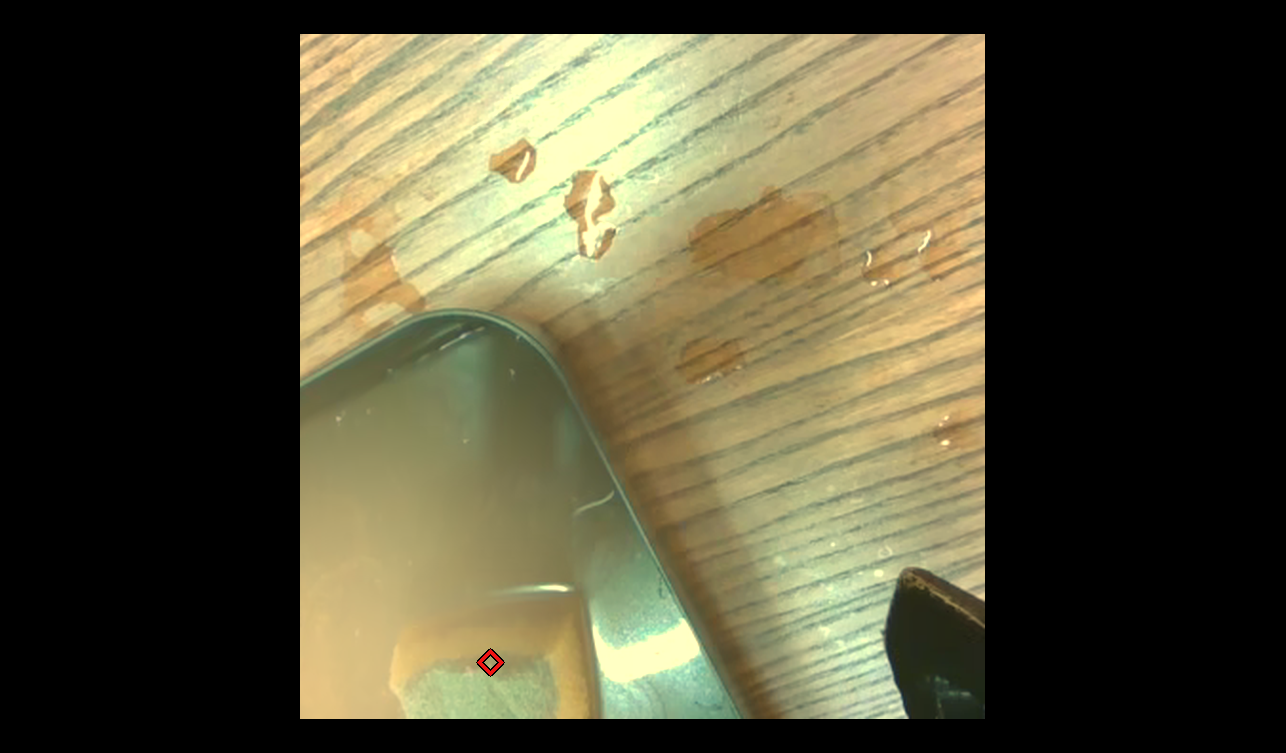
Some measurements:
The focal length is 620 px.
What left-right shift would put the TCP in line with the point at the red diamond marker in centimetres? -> 2.6 cm left
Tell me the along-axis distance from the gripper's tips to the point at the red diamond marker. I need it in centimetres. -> 4.3 cm
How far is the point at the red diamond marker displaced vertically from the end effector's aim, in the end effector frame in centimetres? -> 6.5 cm down
